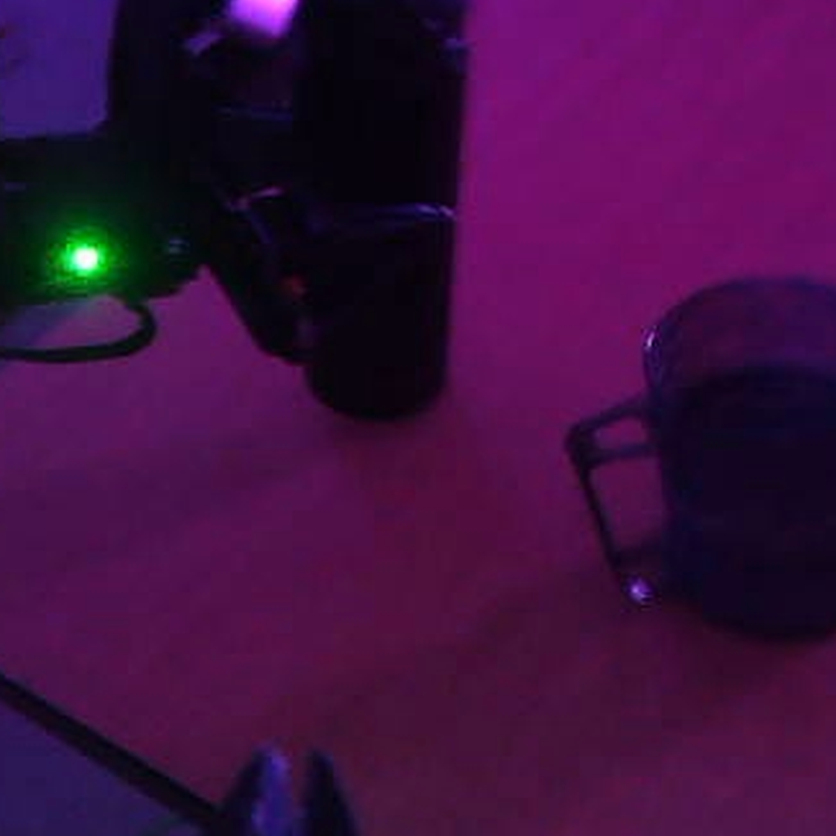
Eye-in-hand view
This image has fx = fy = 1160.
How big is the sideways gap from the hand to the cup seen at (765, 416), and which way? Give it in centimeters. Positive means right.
12.0
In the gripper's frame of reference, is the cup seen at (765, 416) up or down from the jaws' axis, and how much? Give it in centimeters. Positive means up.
-13.1
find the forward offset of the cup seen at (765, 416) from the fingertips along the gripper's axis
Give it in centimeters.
23.2
